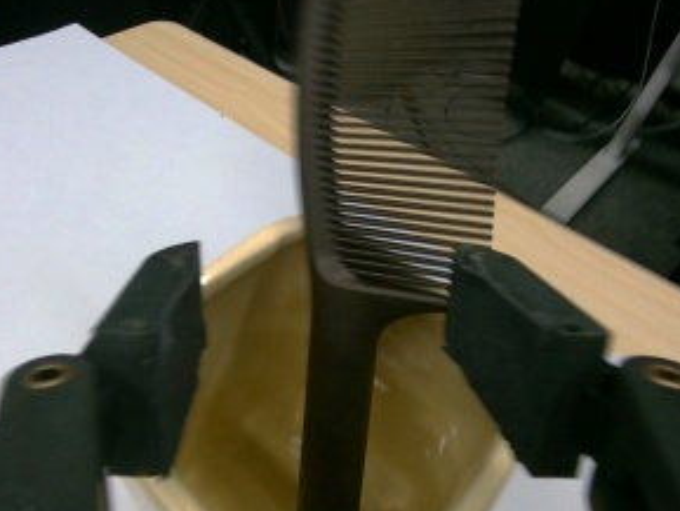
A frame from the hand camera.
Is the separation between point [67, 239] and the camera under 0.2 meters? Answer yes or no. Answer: no
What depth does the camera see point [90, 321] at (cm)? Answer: approx. 23.5 centimeters
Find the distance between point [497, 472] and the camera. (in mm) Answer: approx. 120 millimeters
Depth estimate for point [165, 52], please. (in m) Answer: approx. 0.448 meters
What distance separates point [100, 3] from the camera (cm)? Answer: approx. 93.3 centimeters
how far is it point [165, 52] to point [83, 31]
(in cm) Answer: approx. 7.2 centimeters
